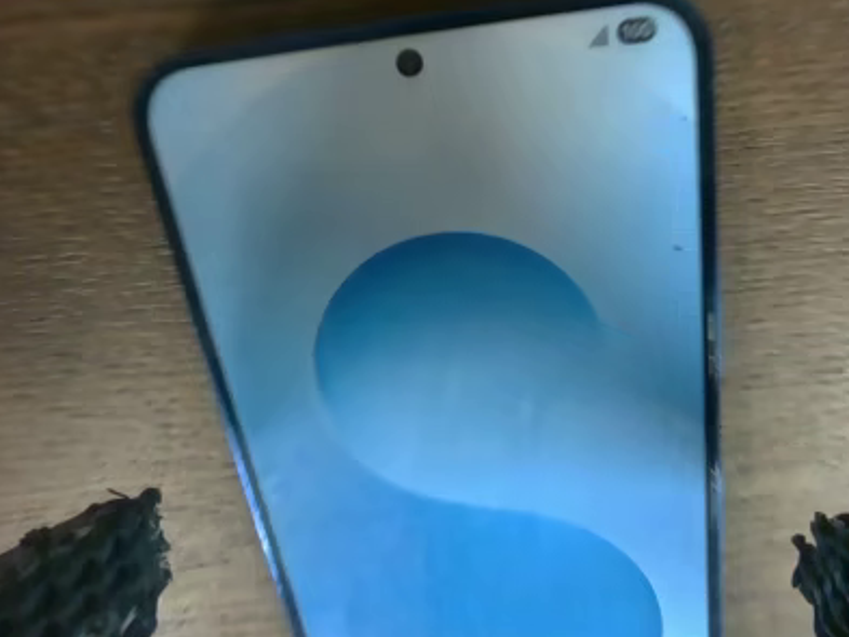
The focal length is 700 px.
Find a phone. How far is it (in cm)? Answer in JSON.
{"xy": [433, 175], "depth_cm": 9.4}
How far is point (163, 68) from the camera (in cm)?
9.5
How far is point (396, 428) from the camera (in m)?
0.109
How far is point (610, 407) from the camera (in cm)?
10.6
